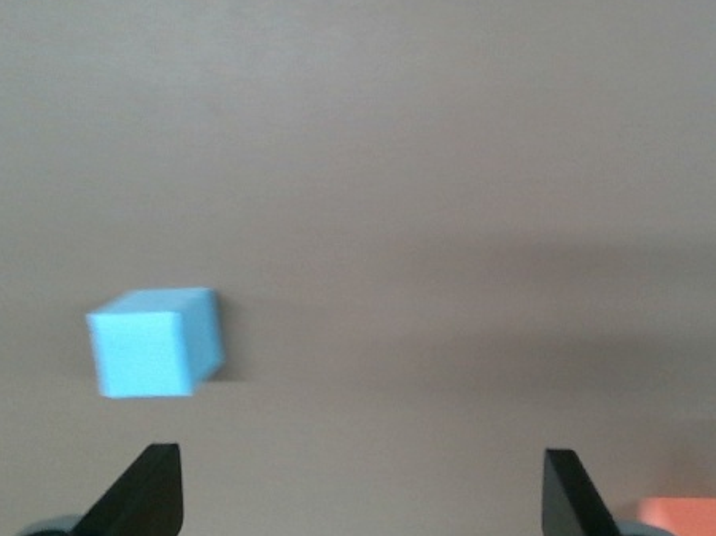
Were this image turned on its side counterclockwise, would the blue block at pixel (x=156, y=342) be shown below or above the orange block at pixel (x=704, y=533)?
below
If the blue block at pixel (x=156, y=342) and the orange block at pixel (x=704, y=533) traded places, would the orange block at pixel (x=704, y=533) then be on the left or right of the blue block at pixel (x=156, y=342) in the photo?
left
